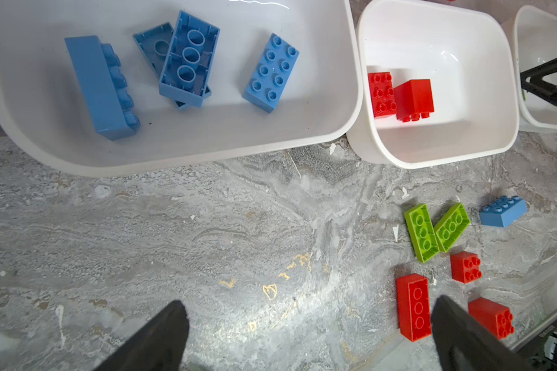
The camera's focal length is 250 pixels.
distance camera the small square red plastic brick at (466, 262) 33.5 centimeters
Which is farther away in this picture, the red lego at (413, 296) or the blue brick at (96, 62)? The red lego
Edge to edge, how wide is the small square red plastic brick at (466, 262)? 3.7 centimeters
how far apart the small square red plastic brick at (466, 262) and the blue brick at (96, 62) 43.6 centimeters
